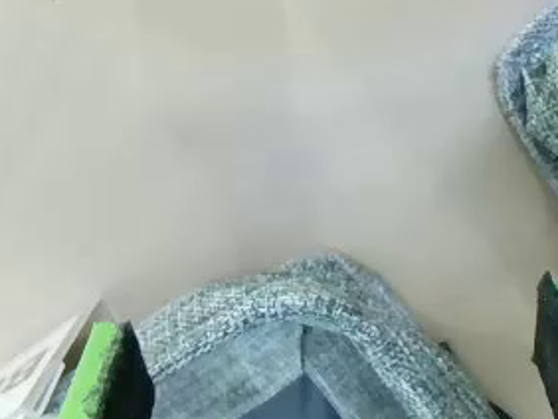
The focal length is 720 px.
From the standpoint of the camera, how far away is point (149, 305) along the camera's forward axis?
263 mm

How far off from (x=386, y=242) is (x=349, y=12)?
0.082m

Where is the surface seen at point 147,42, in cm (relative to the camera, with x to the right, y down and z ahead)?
(-5.0, -6.2, 26.1)

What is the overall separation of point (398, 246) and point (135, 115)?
10.7 cm

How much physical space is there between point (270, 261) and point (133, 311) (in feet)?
0.184

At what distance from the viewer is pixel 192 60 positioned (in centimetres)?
25.8

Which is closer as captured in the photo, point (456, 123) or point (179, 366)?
point (179, 366)

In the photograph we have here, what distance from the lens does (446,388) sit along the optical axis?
184mm

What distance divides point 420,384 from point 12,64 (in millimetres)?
200

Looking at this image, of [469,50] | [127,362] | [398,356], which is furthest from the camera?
[469,50]

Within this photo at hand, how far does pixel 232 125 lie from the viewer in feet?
0.839

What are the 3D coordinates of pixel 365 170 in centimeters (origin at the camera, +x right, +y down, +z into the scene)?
(3.0, -1.3, 24.7)

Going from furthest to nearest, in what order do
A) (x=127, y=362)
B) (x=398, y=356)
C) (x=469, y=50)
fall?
(x=469, y=50), (x=398, y=356), (x=127, y=362)

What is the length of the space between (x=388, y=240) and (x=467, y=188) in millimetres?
33

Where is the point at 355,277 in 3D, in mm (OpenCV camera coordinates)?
(24, 22, 229)

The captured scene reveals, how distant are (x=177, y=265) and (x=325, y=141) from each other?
0.071 meters

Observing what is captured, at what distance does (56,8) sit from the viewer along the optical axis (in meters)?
0.269

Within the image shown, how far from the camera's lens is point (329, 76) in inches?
9.79

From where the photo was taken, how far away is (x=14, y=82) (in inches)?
10.74

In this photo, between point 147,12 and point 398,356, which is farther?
point 147,12

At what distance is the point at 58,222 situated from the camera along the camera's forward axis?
0.270 meters

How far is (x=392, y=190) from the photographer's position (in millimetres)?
246

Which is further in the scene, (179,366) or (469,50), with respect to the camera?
(469,50)
